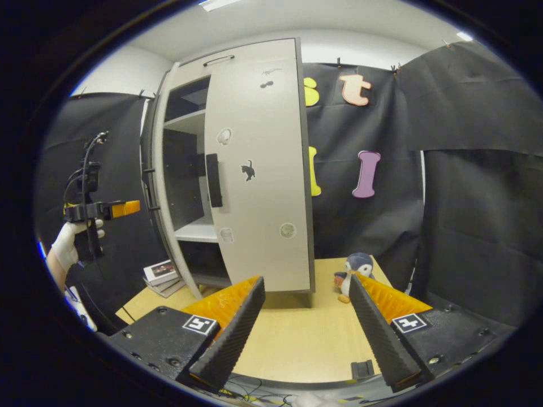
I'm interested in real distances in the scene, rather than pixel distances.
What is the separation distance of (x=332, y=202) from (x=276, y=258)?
0.612 metres

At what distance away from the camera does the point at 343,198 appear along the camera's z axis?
948mm

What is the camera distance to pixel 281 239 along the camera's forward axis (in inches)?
18.29

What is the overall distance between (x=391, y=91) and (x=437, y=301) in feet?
4.676

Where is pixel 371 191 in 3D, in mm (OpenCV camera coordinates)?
(558, -78, 904)

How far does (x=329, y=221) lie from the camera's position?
0.990 m

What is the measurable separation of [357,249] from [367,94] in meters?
1.098

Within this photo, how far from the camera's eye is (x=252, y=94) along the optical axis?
1.283 feet

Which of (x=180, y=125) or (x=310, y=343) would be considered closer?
(x=310, y=343)

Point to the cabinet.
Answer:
(158,186)

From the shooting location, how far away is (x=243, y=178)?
17.13 inches

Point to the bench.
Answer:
[302,345]

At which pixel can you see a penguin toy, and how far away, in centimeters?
[352, 266], 53.1 centimeters

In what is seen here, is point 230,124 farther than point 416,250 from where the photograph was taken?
No

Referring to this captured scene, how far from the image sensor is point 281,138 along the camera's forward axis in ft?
1.352

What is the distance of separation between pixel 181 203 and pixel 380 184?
1.010 meters

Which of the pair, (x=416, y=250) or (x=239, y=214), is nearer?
(x=239, y=214)

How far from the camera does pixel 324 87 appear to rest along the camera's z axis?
83.2 cm

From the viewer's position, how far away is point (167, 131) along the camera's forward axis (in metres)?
0.548

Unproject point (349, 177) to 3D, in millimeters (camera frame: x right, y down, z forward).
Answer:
(425, -168, 915)
